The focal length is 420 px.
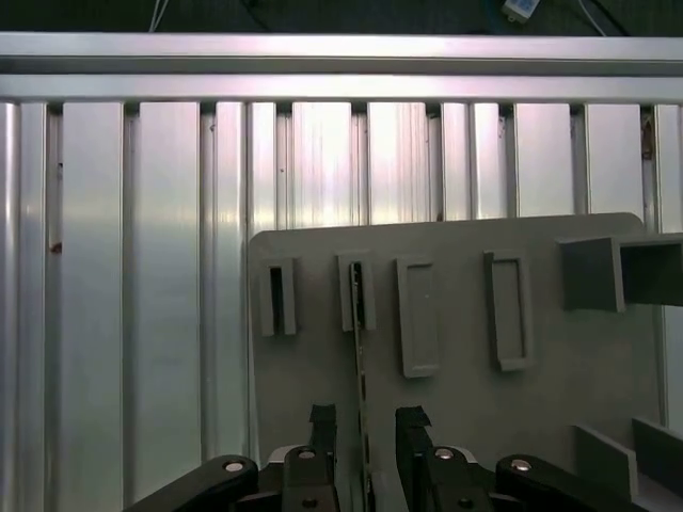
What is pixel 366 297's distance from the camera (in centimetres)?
19.6

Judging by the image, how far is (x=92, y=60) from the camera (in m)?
0.218

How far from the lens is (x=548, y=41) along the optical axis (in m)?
0.228

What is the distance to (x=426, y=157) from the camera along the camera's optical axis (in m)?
0.226

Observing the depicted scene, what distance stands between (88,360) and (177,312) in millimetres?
52

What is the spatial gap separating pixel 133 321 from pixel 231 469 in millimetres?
137

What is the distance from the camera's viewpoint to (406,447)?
0.133 meters

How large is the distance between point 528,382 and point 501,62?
17.0 cm

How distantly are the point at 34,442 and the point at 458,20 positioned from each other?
1.203 m

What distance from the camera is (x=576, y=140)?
231mm

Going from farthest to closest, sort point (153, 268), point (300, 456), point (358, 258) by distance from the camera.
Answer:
point (153, 268) > point (358, 258) > point (300, 456)

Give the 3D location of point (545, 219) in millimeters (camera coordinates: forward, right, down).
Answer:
(218, 107, -22)

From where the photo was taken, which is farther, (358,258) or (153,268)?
(153,268)

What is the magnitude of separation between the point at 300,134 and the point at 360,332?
0.353ft

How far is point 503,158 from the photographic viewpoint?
0.748 feet

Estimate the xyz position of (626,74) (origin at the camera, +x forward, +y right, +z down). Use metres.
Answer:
(0.232, 0.160, -0.105)

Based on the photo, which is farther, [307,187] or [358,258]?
[307,187]

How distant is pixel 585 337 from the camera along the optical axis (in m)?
0.217

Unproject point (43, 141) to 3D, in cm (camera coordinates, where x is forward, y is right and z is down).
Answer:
(22.0, -15.6, -6.4)

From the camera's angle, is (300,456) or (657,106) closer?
(300,456)

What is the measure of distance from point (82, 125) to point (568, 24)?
4.122 feet

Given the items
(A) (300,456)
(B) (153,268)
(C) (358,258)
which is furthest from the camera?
(B) (153,268)

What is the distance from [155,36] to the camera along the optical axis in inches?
8.66
